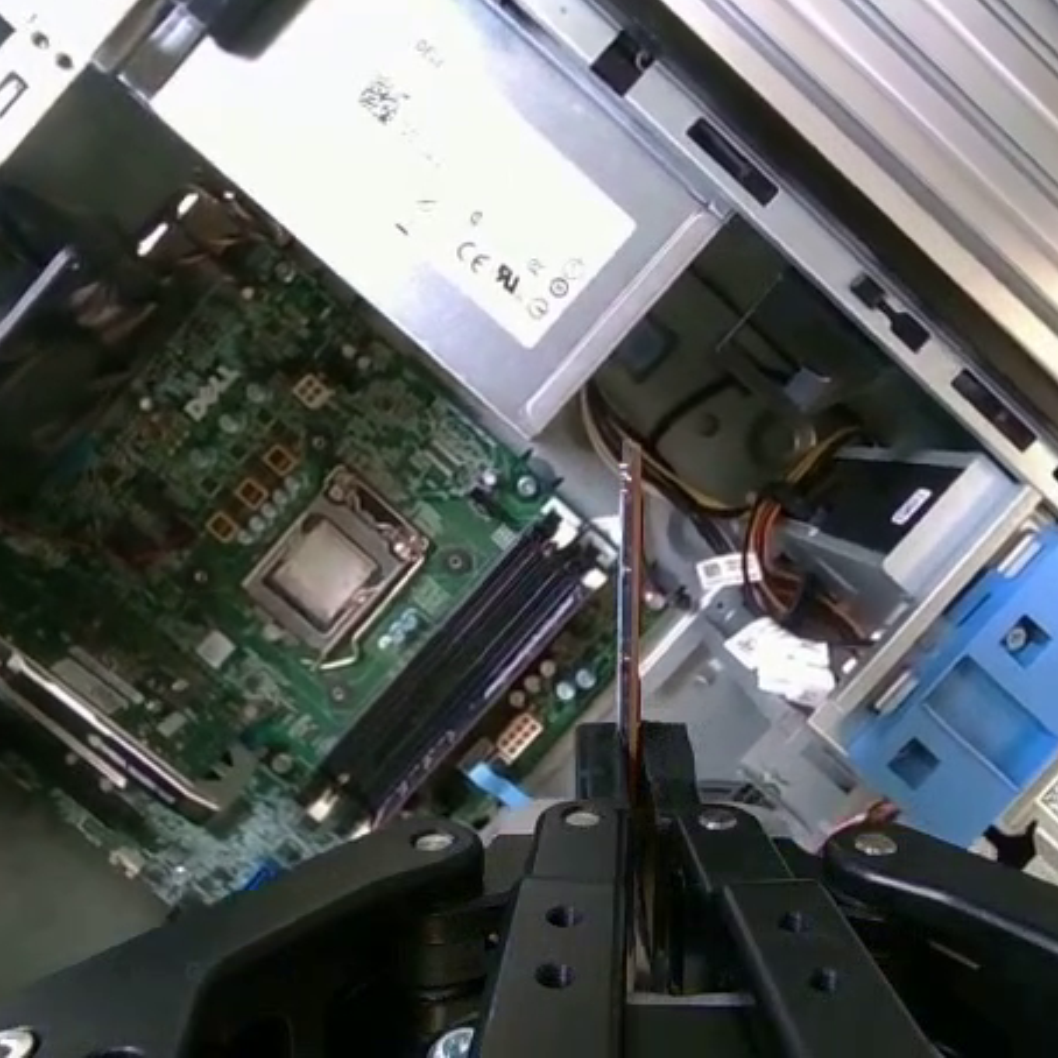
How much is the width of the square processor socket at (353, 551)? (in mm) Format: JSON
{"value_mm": 67}
